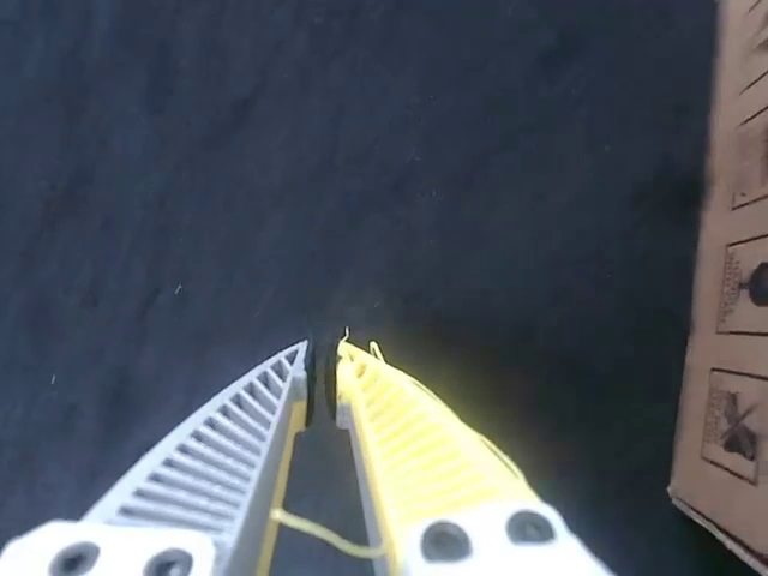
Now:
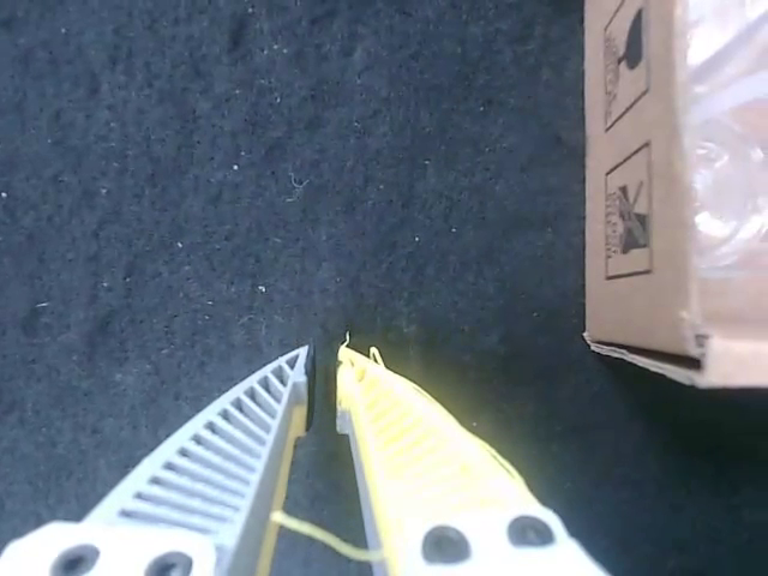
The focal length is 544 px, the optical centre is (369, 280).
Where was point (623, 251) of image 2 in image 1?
[725, 446]
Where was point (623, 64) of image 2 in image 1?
[745, 287]
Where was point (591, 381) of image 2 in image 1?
[668, 534]
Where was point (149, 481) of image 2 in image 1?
on the gripper
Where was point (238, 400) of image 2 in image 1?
on the gripper
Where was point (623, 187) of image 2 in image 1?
[733, 394]
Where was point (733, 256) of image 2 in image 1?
out of view
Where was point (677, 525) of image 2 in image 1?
out of view
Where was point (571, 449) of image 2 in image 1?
out of view
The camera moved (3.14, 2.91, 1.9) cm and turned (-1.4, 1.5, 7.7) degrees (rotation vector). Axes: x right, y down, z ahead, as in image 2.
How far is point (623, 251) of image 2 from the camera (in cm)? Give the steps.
Same point in image 1: (725, 446)
Lens distortion: small
Corrected for the turn = (725, 446) rotated by (1.4, -1.5, -7.7) degrees = (721, 382)
Shift in y = 382 − 251 = 131 px
Pixels from centre = 382 − 280 = 102 px
Depth = (focal length × move down − pixels from centre × move ahead) / shift = (544 × 2.91 − 102 × 1.9) / 131 = (1583.04 − 193.8) / 131 = 1389.24 / 131 = 10.6 cm
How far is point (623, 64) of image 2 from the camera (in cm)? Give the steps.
Same point in image 1: (745, 287)
Lens distortion: small
Corrected for the turn = (745, 287) rotated by (1.4, -1.5, -7.7) degrees = (721, 225)
Shift in y = 225 − 64 = 161 px
Pixels from centre = 225 − 280 = -55 px
Depth = (focal length × move down − pixels from centre × move ahead) / shift = (544 × 2.91 − (-55) × 1.9) / 161 = (1583.04 − (-104.5)) / 161 = 1687.54 / 161 = 10.5 cm
